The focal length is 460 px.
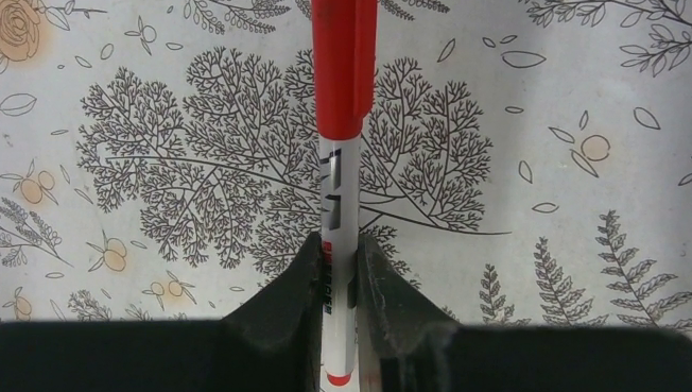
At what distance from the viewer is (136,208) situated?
7.06 inches

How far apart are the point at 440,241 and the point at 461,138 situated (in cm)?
3.3

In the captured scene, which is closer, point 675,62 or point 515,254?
point 675,62

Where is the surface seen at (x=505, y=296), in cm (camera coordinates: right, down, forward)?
(5.0, 3.2, 14.5)

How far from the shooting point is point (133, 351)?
0.033 meters

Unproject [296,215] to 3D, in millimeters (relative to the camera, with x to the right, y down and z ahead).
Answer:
(-17, 7, 159)

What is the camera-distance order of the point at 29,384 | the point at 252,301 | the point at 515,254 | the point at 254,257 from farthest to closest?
the point at 254,257 → the point at 515,254 → the point at 252,301 → the point at 29,384

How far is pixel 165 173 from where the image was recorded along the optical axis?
17.1cm

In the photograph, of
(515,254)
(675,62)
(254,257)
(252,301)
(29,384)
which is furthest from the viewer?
(254,257)

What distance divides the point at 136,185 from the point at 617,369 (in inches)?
6.93

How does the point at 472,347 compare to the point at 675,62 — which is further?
the point at 675,62

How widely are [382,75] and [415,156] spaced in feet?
0.087

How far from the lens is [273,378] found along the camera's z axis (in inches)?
1.91

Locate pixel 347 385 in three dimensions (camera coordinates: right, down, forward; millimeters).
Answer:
(1, 70, 171)

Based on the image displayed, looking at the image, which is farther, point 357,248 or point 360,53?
point 357,248

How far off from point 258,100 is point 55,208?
0.355ft

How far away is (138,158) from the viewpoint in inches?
6.81

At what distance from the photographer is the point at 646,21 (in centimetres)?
11.5

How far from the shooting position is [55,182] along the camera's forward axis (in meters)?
0.188

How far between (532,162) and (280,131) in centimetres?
7.9

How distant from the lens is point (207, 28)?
0.151 m

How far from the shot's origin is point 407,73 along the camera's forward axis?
13.6cm

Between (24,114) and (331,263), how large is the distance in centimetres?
14.8
